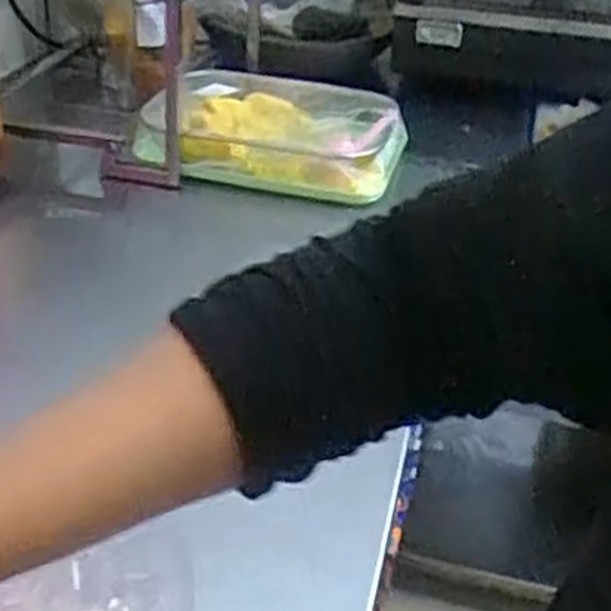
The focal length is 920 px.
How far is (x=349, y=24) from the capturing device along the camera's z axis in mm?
1416

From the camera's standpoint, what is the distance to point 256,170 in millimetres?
1074

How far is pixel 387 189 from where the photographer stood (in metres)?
1.071

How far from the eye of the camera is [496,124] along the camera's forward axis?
1282 mm

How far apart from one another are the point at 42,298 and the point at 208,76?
356 millimetres

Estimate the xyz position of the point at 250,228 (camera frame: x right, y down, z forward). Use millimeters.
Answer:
(-66, -93, 1089)

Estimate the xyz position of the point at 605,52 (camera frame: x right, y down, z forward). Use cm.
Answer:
(42.4, -35.7, 129.2)

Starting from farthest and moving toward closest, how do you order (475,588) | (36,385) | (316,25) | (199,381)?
(475,588)
(316,25)
(36,385)
(199,381)

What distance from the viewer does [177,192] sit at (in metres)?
1.068

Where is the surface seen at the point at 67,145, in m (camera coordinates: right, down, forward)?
(-0.276, -0.185, 1.044)

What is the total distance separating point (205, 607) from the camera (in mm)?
570

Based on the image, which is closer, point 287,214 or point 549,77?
point 287,214

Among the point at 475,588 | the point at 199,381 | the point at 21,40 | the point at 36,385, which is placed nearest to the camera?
the point at 199,381

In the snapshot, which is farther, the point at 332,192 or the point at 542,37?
the point at 542,37

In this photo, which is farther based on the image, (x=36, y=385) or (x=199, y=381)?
(x=36, y=385)

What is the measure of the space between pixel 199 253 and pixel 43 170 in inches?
8.09

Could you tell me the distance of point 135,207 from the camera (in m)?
1.065

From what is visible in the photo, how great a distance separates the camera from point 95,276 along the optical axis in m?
1.083

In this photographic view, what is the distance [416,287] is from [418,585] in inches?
52.77

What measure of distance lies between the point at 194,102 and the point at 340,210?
0.740 feet

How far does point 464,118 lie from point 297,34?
0.317 meters

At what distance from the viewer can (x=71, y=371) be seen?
107.4 centimetres

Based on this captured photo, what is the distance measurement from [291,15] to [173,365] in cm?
124.7
